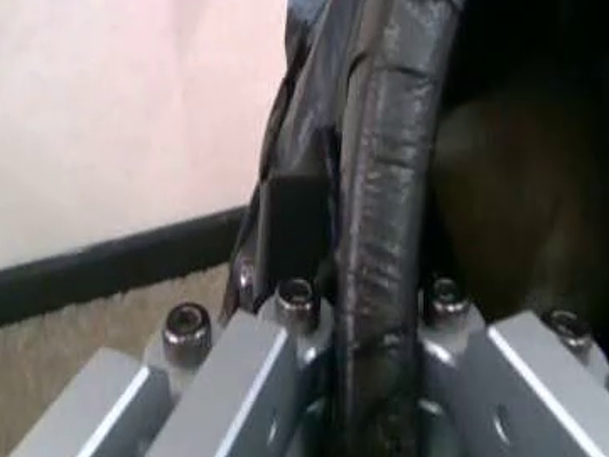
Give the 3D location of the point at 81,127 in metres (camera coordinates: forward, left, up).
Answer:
(0.423, 0.175, 0.059)

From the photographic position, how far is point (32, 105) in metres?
0.40

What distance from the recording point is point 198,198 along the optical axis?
0.51 meters

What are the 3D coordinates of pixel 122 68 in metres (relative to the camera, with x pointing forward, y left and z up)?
(0.410, 0.139, 0.092)

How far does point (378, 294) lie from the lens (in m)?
0.09

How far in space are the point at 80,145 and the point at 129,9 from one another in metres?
0.10

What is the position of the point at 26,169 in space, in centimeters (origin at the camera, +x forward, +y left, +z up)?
(42.4, 21.9, 3.5)

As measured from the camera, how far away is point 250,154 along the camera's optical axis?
0.51m

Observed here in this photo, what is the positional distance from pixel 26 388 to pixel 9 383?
0.01 meters

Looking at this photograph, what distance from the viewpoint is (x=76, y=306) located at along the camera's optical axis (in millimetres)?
505

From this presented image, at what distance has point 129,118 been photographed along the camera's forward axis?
436mm

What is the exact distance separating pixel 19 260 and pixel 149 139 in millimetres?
139

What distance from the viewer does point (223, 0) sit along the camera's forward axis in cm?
41.2

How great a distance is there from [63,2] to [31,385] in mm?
243

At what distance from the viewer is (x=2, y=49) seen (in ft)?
1.20

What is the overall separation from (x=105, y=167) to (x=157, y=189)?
5.1cm

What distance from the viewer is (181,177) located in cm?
49.3

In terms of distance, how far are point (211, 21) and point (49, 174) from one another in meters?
0.16
